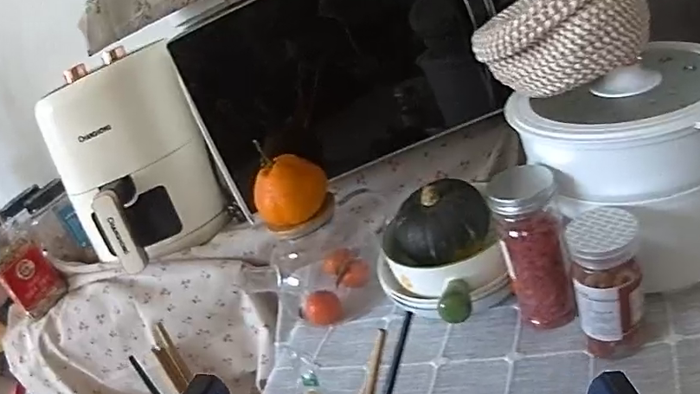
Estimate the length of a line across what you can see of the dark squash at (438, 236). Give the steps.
Actual size ≈ 8.2 cm
Edge pixels: (422, 187), (448, 263)
Size in the image = √((448 − 422)² + (263 − 187)²) = 80 px
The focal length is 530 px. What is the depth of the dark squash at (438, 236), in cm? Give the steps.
Depth = focal length × actual size / size in the image = 530 × 8.2 / 80 = 54.3 cm
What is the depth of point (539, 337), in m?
0.477
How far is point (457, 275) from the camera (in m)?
0.493
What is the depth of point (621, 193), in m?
0.402
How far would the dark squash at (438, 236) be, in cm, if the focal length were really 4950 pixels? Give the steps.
Depth = focal length × actual size / size in the image = 4950 × 8.2 / 80 = 507.4 cm
